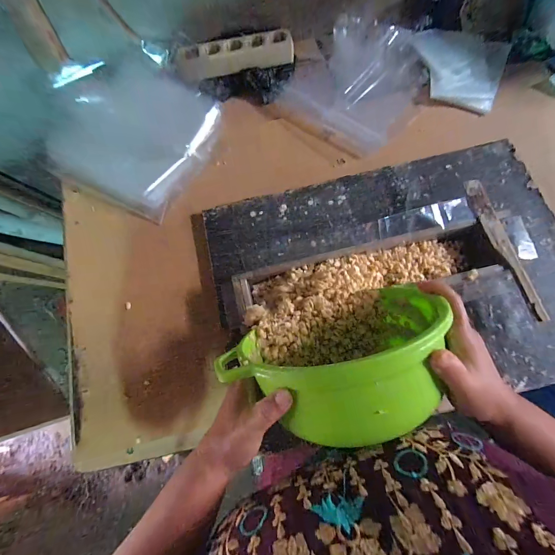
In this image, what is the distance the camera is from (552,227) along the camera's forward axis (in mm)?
471

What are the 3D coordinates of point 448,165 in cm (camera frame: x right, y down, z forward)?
(30.0, -19.6, 51.4)

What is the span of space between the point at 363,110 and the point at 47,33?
581 millimetres

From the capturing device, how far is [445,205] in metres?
0.442

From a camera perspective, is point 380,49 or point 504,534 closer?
point 504,534

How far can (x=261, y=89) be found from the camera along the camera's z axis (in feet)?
1.907

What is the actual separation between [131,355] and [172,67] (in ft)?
1.814

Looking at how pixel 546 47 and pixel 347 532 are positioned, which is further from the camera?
pixel 546 47

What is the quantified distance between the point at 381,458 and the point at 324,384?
68mm

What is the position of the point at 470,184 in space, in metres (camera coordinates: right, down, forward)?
(0.297, -0.143, 0.449)

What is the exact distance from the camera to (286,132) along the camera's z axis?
1.847 feet

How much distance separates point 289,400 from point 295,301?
170mm

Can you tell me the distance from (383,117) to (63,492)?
187.4cm

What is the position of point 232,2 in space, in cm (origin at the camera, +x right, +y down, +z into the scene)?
(-8.6, -52.0, 55.4)

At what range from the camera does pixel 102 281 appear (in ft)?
1.571

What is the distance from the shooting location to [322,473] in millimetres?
234

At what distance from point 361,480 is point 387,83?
0.680 metres

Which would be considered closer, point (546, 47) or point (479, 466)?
point (479, 466)

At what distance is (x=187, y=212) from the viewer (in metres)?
0.511

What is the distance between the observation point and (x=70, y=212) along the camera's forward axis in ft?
1.704

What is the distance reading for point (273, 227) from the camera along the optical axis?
49.1 centimetres

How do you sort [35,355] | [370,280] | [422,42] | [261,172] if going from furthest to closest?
1. [35,355]
2. [422,42]
3. [261,172]
4. [370,280]

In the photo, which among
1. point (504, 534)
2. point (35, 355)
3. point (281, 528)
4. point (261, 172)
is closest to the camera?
point (504, 534)
